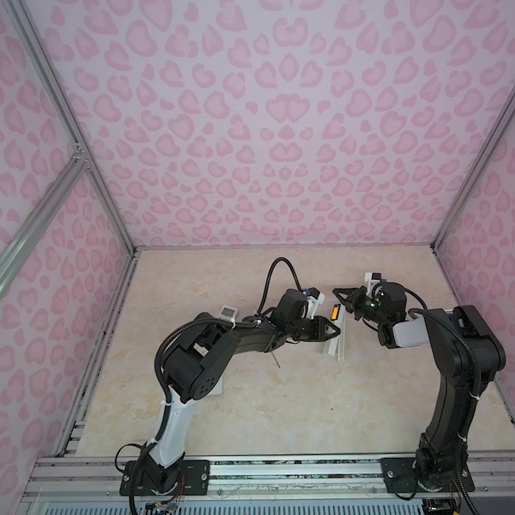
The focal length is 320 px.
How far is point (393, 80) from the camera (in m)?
0.838
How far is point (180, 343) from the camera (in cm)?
56.3
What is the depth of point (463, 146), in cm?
96.7
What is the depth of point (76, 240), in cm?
94.2
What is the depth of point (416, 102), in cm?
87.5
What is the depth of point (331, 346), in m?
0.895
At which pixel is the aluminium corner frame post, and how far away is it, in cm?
(24, 27), 70.4 cm
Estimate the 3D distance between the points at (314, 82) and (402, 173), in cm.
40.9
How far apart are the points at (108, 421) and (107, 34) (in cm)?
94.4
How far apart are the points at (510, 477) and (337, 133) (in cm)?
97.7
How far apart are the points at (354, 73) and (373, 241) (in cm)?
61.3
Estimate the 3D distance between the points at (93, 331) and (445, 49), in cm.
125.4
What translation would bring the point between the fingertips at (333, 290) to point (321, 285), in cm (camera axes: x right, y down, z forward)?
-1.6, -1.0, 12.4
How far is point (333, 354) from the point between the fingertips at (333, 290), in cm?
20.2
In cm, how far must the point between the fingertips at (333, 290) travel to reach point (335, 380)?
26.4
